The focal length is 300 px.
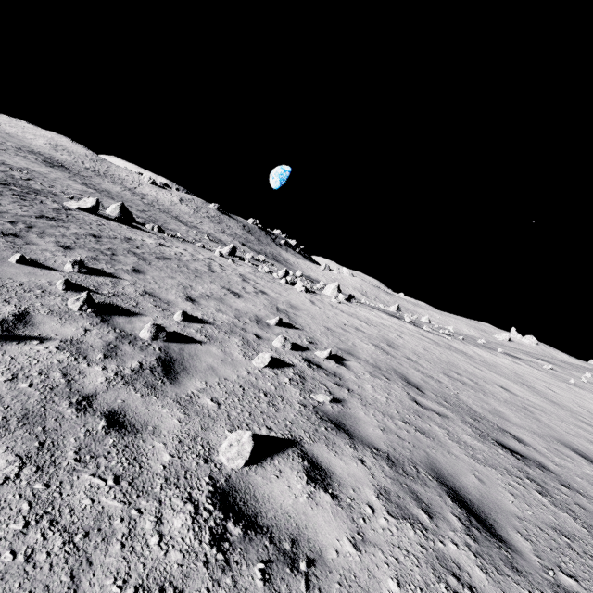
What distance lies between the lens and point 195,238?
1481 inches

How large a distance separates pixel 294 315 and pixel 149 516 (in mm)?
8652

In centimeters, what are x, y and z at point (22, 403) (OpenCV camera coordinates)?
(-238, 93, 258)

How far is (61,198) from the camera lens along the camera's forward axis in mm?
21312

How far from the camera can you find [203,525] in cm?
212

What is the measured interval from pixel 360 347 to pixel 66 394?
25.3 feet

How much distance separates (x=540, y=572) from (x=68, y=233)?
46.2 feet

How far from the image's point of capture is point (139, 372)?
370cm

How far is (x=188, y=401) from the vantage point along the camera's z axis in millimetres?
3477

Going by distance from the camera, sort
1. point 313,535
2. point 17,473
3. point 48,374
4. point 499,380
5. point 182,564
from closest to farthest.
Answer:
point 182,564 < point 17,473 < point 313,535 < point 48,374 < point 499,380

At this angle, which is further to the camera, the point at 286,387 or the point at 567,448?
the point at 567,448

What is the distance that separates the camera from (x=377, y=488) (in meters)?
3.20

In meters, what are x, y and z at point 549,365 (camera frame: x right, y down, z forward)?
(14.77, 4.02, 17.28)

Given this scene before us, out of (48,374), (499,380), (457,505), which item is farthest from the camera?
(499,380)

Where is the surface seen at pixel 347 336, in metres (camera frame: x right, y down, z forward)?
(1.77, 1.39, 10.21)

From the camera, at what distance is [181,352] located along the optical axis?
15.2 feet

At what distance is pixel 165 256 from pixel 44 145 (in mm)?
93688

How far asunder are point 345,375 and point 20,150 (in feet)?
232

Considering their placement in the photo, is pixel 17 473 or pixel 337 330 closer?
pixel 17 473

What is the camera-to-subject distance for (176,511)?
84.6 inches

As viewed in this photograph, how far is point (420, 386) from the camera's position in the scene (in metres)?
7.52

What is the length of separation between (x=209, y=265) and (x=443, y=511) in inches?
587

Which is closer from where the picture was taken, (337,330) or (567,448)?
(567,448)
